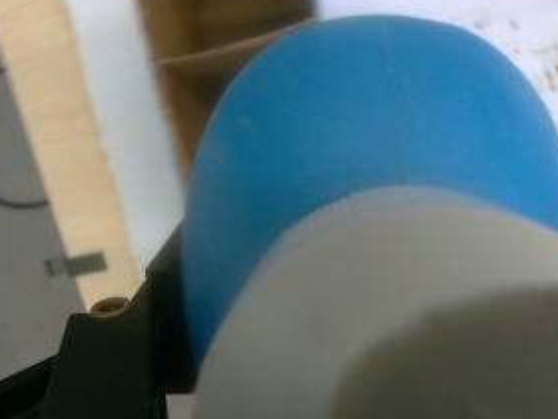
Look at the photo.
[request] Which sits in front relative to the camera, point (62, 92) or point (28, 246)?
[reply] Point (62, 92)
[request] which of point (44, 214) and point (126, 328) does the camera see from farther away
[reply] Point (44, 214)
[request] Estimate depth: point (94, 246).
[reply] Roughly 475 millimetres
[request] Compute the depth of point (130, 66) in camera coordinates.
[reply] Roughly 421 millimetres
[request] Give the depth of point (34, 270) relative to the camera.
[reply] Roughly 1212 millimetres
